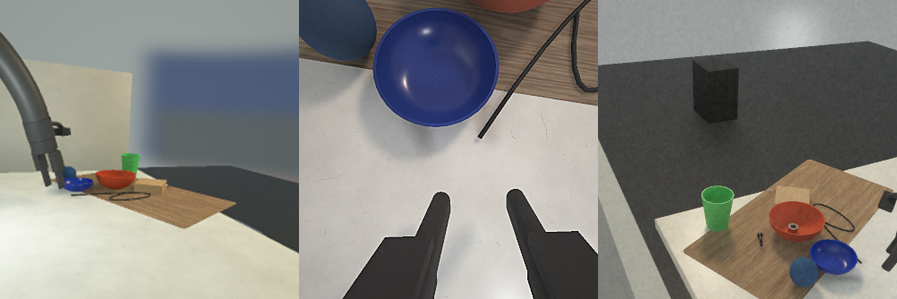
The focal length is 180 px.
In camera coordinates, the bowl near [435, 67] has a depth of twenty centimetres.
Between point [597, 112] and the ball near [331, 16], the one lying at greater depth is point [597, 112].
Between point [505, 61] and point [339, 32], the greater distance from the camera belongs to point [505, 61].
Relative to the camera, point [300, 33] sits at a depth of sixteen centimetres.
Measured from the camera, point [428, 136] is twenty centimetres away.
